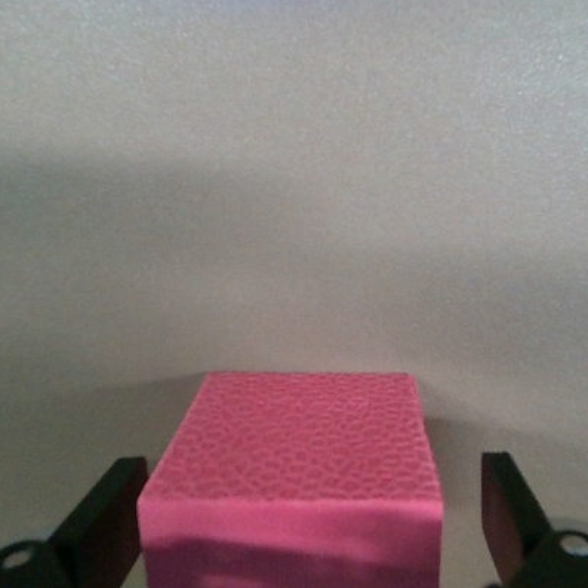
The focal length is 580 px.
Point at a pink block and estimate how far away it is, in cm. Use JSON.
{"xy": [294, 495], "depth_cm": 11.3}
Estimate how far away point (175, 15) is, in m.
0.149
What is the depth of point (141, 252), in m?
0.160
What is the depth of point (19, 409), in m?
0.168
